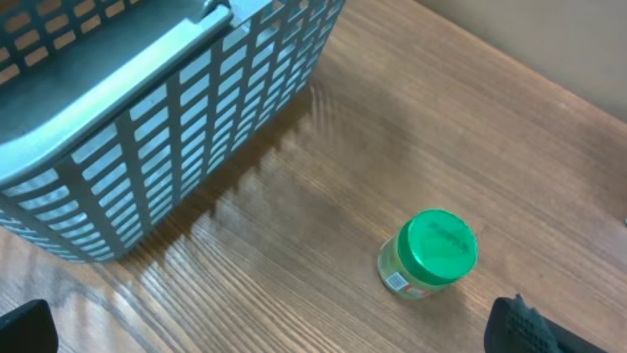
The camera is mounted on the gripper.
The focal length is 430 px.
The side of the gripper that the jar near (428, 255) is on is the right.
The camera's distance to the jar near (428, 255) comes out to 0.374 metres.
